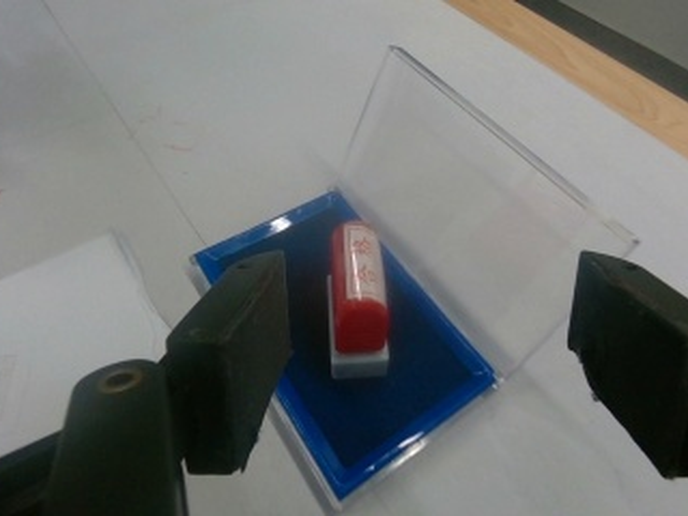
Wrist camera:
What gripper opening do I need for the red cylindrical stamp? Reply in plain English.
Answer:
Looks like 20 mm.
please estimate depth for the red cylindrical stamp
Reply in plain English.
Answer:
That's 166 mm.
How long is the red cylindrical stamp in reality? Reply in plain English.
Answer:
around 50 mm
